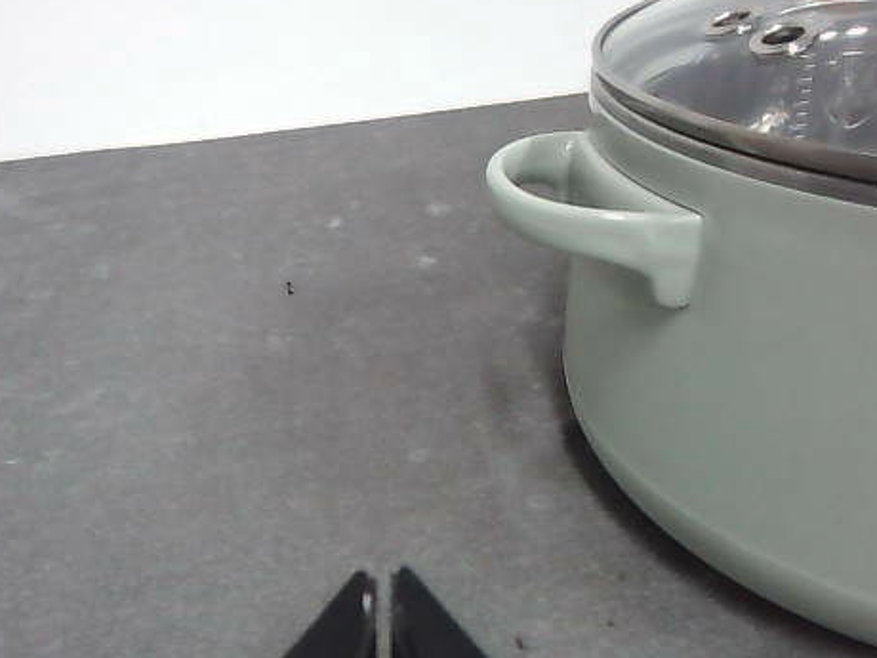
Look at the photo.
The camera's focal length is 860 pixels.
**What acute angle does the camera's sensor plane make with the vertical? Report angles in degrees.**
30 deg

